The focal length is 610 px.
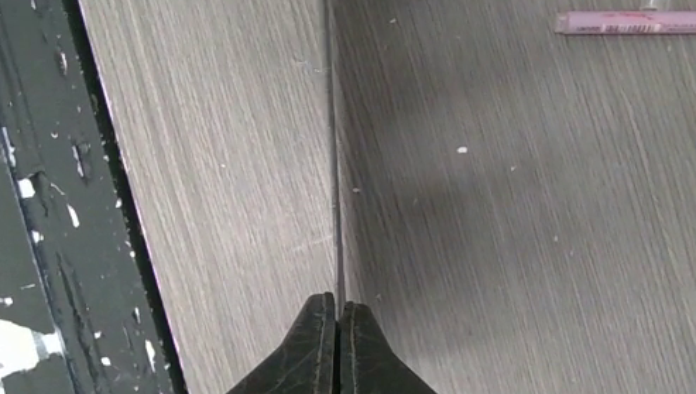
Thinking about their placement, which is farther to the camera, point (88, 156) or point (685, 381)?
point (88, 156)

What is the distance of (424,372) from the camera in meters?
0.340

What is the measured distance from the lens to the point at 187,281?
356 mm

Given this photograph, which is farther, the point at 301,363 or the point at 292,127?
the point at 292,127

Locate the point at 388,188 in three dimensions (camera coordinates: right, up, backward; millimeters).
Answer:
(23, 4, -344)

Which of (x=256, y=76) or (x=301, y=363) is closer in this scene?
(x=301, y=363)

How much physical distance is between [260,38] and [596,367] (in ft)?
0.863

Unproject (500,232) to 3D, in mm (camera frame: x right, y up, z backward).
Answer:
(84, -20, -337)

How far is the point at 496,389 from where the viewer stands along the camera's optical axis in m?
0.335

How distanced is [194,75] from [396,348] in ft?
0.639

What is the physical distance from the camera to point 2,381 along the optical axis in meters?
0.365

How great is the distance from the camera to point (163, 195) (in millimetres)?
359

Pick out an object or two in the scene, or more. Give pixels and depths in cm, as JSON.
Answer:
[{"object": "board", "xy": [331, 115], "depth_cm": 34.9}, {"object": "pink highlighter", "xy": [674, 23], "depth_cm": 31.9}]

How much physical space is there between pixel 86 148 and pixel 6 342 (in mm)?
129

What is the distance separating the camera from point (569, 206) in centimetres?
33.3

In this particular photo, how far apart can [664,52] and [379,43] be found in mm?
152

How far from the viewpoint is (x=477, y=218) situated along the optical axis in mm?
338

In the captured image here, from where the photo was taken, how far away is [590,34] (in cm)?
33.4
